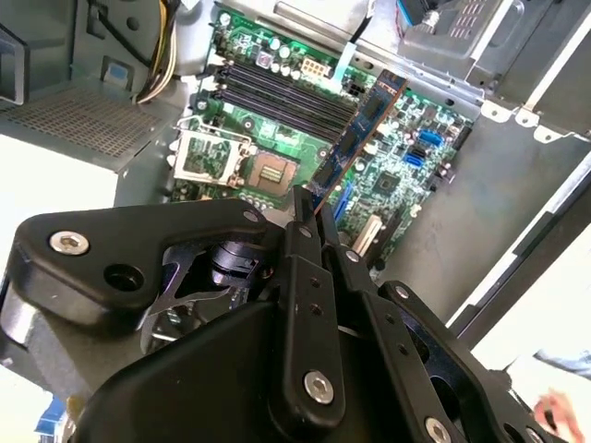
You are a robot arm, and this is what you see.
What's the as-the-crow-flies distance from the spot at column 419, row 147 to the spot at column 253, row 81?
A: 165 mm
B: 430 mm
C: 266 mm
A
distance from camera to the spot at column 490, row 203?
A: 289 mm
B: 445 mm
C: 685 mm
A
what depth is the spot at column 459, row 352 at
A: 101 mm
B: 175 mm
A
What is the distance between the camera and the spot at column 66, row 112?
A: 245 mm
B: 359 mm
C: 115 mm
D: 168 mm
A
